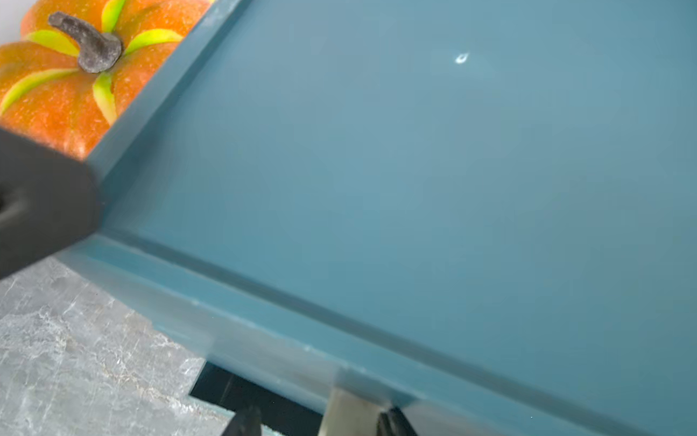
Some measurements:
- estimated depth of the spot at pixel (534, 306): 8.5 cm
- the spot at pixel (282, 235) depth estimate: 9.0 cm
- the spot at pixel (520, 283)–the spot at pixel (208, 289) distance: 7.2 cm
- the spot at pixel (662, 115) depth value: 11.5 cm
- the spot at pixel (194, 143) camera range: 10.2 cm
